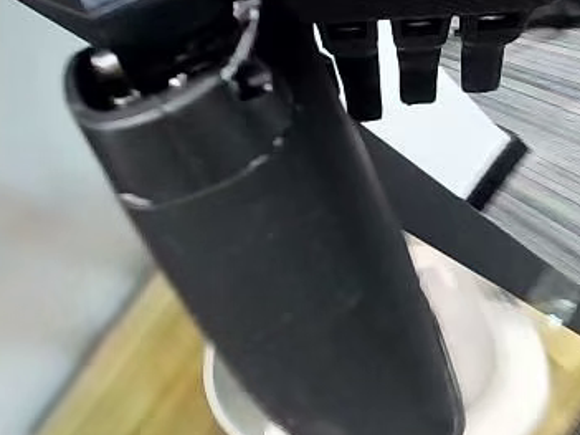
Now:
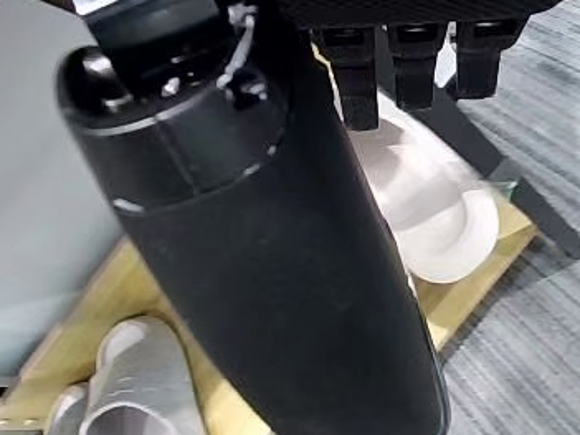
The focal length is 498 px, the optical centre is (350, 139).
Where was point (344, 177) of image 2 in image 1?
on the gripper
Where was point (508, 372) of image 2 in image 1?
out of view
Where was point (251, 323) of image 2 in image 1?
on the gripper
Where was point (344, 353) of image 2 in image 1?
on the gripper
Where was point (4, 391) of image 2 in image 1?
out of view
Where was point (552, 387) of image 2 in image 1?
out of view
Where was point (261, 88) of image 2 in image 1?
on the gripper
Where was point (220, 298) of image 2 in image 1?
on the gripper
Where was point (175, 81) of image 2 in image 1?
on the gripper
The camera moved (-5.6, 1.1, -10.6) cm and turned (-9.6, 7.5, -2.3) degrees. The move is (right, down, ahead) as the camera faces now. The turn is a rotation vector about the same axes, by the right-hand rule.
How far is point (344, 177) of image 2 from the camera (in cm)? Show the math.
Same point in image 1: it moves with the camera, so can't triangulate
Depth ≈ 6.8 cm
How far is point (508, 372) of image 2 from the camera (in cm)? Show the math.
Same point in image 1: out of view, so can't triangulate
Depth ≈ 62.3 cm
